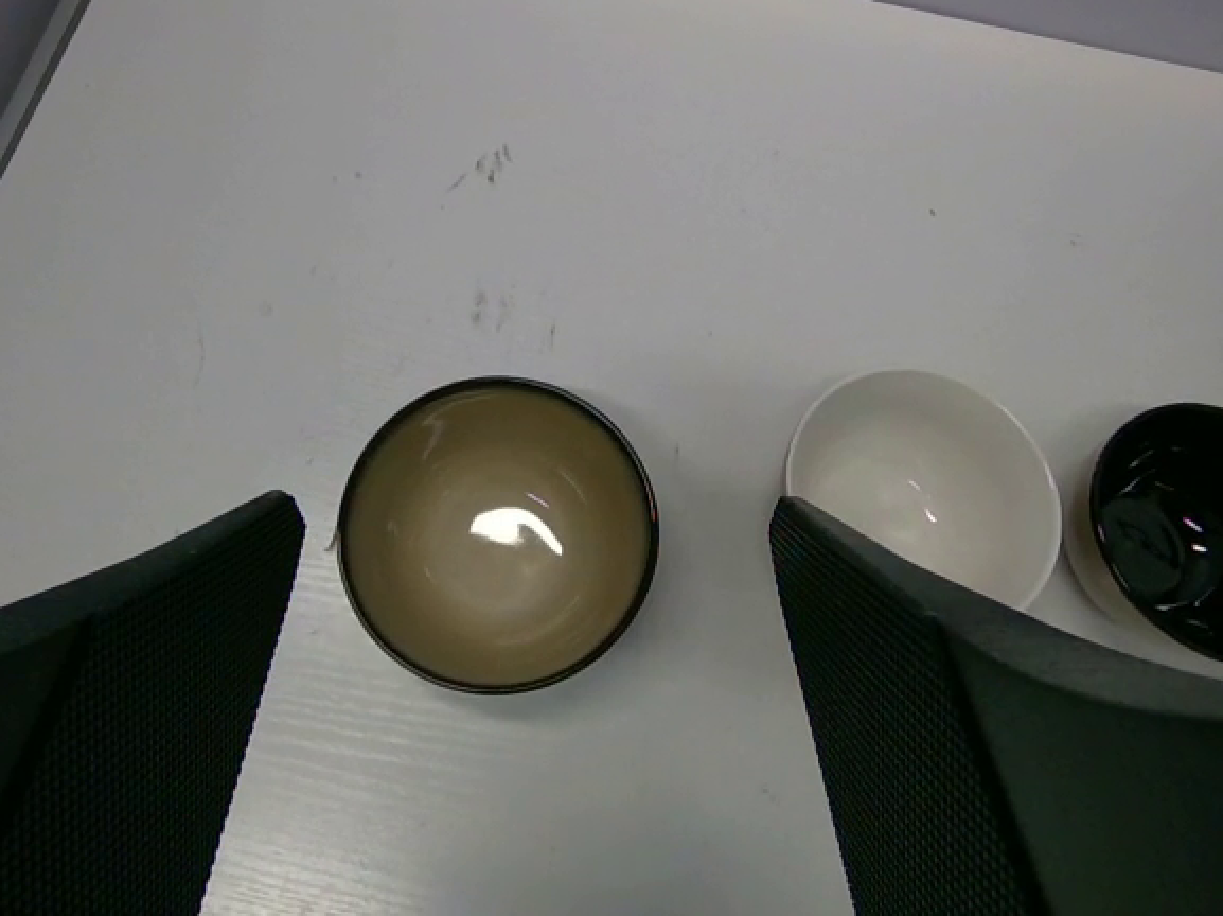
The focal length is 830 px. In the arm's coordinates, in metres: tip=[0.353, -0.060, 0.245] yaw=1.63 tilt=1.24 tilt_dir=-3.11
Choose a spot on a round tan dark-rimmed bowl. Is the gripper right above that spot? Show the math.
Round tan dark-rimmed bowl: at (499, 507)
Spot straight below the gripper: (508, 633)
Offset right in the picture: about -0.006 m
Offset up in the picture: about 0.054 m
Picture right, in the arm's axes = (cos(yaw), sin(yaw)) = (cos(1.63), sin(1.63)) = (-0.059, 0.998)
Picture up, in the arm's axes = (-sin(yaw), cos(yaw)) = (-0.998, -0.059)
Move = offset right * picture right + offset up * picture up = -0.006 * (-0.059, 0.998) + 0.054 * (-0.998, -0.059) = (-0.054, -0.009) m
Target = tip + move = (0.353, -0.060) + (-0.054, -0.009) = (0.299, -0.069) m
Distance to move = sqrt((-0.054)^2 + (-0.009)^2) = 0.055 m
Lined up (within 0.02 m)? 0.055 >= 0.02, so no
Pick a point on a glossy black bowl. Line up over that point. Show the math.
Glossy black bowl: at (1168, 482)
Spot straight below the gripper: (508, 633)
Offset right in the picture: about 0.312 m
Offset up in the picture: about 0.076 m
Picture right, in the arm's axes = (cos(yaw), sin(yaw)) = (cos(1.63), sin(1.63)) = (-0.059, 0.998)
Picture up, in the arm's axes = (-sin(yaw), cos(yaw)) = (-0.998, -0.059)
Move = offset right * picture right + offset up * picture up = 0.312 * (-0.059, 0.998) + 0.076 * (-0.998, -0.059) = (-0.094, 0.307) m
Target = tip + move = (0.353, -0.060) + (-0.094, 0.307) = (0.259, 0.247) m
Distance to move = sqrt((-0.094)^2 + 0.307^2) = 0.321 m
Lined up before the move (within 0.02 m)? 0.321 >= 0.02, so no
